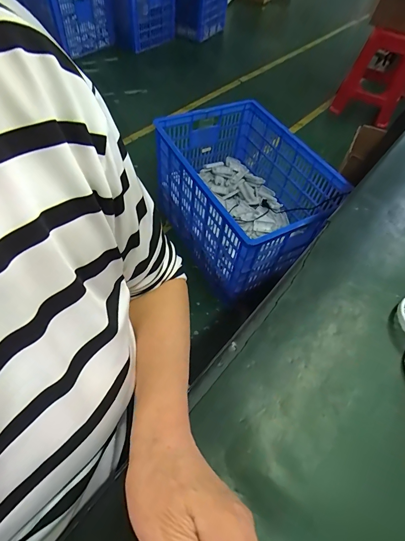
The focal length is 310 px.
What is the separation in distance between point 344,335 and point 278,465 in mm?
156

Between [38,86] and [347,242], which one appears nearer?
[38,86]

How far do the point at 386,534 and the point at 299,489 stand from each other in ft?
0.220

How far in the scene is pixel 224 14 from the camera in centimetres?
186.8

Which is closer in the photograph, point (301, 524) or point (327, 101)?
point (301, 524)

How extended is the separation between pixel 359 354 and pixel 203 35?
2.124 meters

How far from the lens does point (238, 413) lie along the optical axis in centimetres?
28.6

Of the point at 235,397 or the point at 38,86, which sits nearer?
the point at 38,86

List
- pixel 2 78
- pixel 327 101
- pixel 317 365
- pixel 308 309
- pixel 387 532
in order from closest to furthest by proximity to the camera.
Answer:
pixel 2 78, pixel 387 532, pixel 317 365, pixel 308 309, pixel 327 101

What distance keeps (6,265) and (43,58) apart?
4.25 inches

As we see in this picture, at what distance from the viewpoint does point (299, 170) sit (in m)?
1.158

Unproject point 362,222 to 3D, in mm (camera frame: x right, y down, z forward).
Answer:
(238, -72, 467)

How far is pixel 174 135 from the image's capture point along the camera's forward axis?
3.814ft

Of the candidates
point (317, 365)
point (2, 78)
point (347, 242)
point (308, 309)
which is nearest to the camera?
point (2, 78)

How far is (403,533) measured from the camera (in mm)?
242

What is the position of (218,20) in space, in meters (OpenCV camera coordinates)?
(0.095, -1.496, 1.880)

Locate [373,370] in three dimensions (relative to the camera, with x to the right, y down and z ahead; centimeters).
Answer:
(17.9, 10.5, 32.8)

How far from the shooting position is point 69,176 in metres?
0.180

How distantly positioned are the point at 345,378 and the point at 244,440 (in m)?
0.124

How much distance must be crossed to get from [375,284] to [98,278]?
1.151ft

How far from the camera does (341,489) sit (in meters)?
0.258

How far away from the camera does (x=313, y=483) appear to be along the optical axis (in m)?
0.260

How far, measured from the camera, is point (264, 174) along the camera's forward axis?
1299mm
